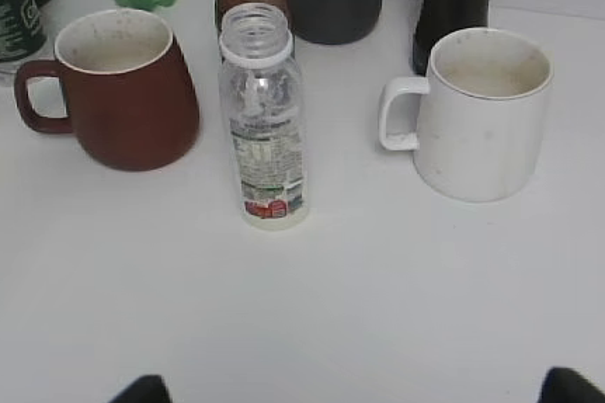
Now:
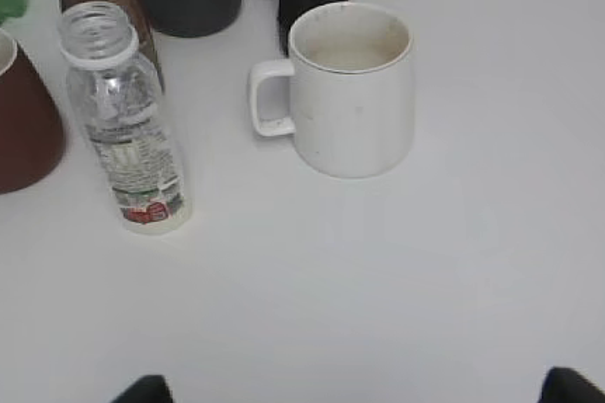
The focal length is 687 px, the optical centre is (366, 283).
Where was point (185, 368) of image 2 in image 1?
[286, 364]
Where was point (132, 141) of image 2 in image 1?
[270, 139]
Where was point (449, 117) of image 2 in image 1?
[574, 153]
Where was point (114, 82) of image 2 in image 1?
[263, 81]
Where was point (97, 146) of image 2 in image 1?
[236, 140]
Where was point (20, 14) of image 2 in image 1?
[169, 4]
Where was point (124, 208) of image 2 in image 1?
[247, 201]
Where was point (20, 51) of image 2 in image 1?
[174, 40]
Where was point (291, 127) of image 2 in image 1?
[415, 143]
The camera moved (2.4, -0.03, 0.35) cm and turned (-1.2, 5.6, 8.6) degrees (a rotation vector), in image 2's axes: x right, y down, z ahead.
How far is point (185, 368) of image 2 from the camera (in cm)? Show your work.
In image 1: (286, 364)
Lens distortion: small
With the camera's turn undone = (286, 364) rotated by (1.2, -5.6, -8.6) degrees = (230, 367)
Shift in x = 230 - 185 = 45 px
Pixels from centre = 230 - 366 = -136 px
Depth = (focal length · move right - pixels from centre · move ahead) / shift = (687 · 2.4 - (-136) · 0.35) / 45 = (1648.8 - (-47.6)) / 45 = 1696.4 / 45 = 37.7 cm
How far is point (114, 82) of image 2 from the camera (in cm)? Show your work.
In image 1: (263, 81)
Lens distortion: small
With the camera's turn undone = (263, 81) rotated by (1.2, -5.6, -8.6) degrees = (161, 84)
Shift in x = 161 - 114 = 47 px
Pixels from centre = 161 - 366 = -205 px
Depth = (focal length · move right - pixels from centre · move ahead) / shift = (687 · 2.4 - (-205) · 0.35) / 47 = (1648.8 - (-71.75)) / 47 = 1720.55 / 47 = 36.6 cm
